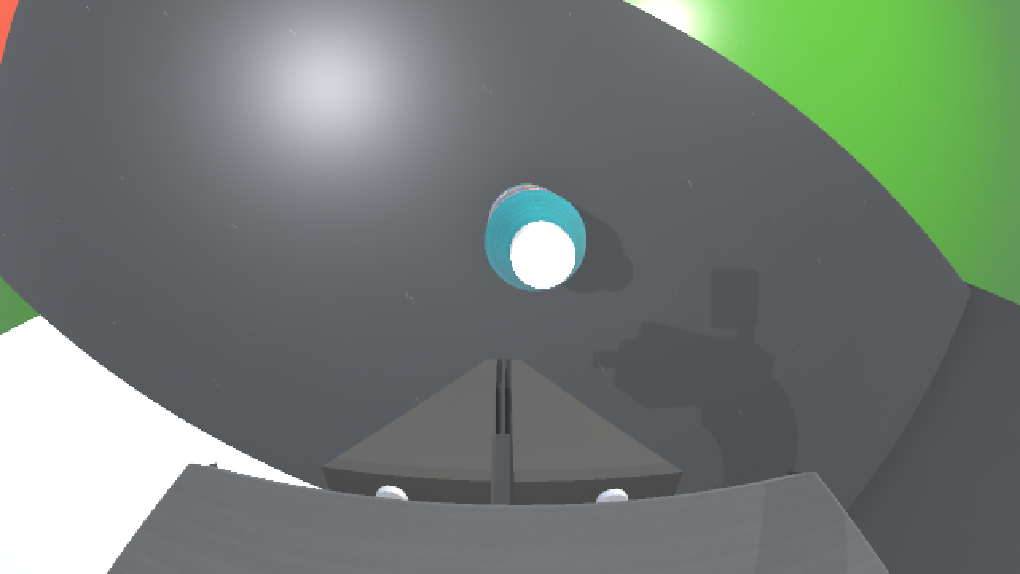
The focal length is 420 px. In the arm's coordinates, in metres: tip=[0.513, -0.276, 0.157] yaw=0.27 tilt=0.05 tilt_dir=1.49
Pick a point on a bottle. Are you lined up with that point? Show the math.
Bottle: pixel (537, 243)
Going straight down, the gripper lands at: (501, 275)
Gap right in the picture ≈ 0.016 m
Gap up in the picture ≈ 0.025 m
Picture right, in the arm's axes = (cos(yaw), sin(yaw)) = (cos(0.27), sin(0.27)) = (0.964, 0.267)
Picture up, in the arm's axes = (-sin(yaw), cos(yaw)) = (-0.267, 0.964)
Move = gap right × picture right + gap up × picture up = 0.016 × (0.964, 0.267) + 0.025 × (-0.267, 0.964) = (0.009, 0.028) m
Target = tip + move = (0.513, -0.276) + (0.009, 0.028) = (0.522, -0.248) m
Length of the move = √(0.009² + 0.028²) = 0.029 m
Lined up (within 0.02 m)? 0.029 ≥ 0.02, so no
